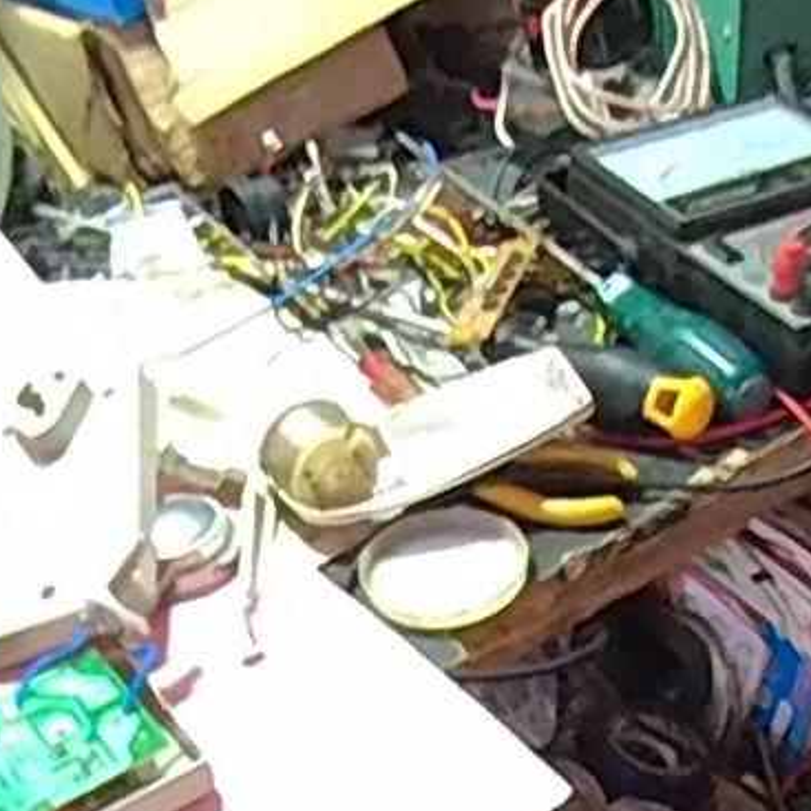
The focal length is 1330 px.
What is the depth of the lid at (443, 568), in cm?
45.3
